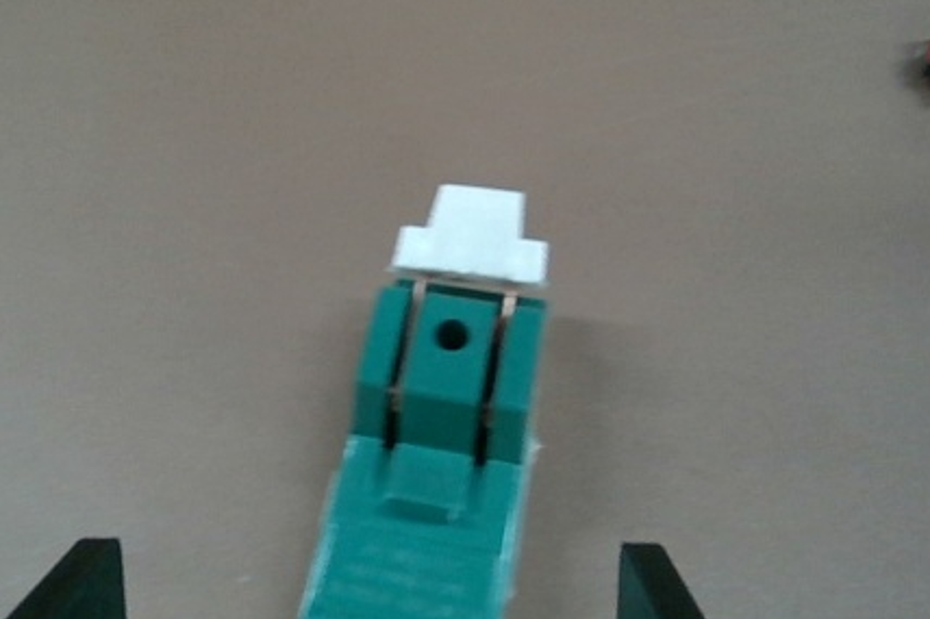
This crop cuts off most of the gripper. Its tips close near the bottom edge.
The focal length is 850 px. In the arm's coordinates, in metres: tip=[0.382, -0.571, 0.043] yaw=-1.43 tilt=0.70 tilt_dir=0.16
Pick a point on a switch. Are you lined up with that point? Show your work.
Switch: pixel (431, 589)
Going straight down, the gripper lands at: (379, 614)
Offset right in the image ≈ 0.012 m
Offset up in the image ≈ 0.005 m
Image right, in the arm's axes = (cos(yaw), sin(yaw)) = (cos(-1.43), sin(-1.43)) = (0.140, -0.990)
Image up, in the arm's axes = (-sin(yaw), cos(yaw)) = (0.990, 0.140)
Move = offset right × image right + offset up × image up = 0.012 × (0.140, -0.990) + 0.005 × (0.990, 0.140) = (0.007, -0.011) m
Goal = tip + move = (0.382, -0.571) + (0.007, -0.011) = (0.389, -0.582) m
Distance to move = √(0.007² + (-0.011)²) = 0.013 m
Lined up (within 0.02 m)? 0.013 < 0.02, so yes
